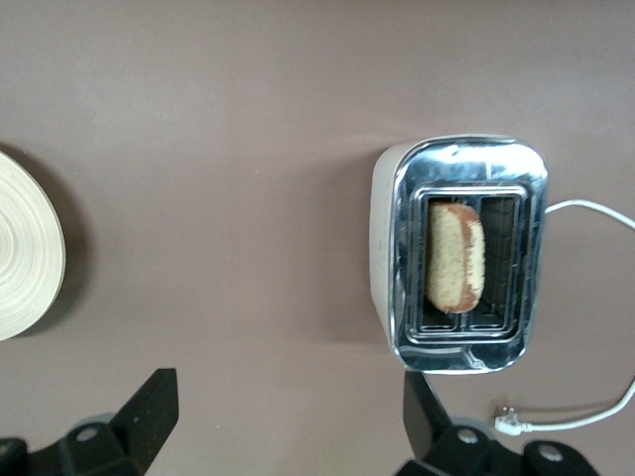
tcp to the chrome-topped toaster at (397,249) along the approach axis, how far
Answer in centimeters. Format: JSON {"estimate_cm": 22.1}
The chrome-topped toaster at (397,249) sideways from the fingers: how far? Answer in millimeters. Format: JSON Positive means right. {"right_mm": 90}
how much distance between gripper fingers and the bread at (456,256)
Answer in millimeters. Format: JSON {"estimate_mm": 232}
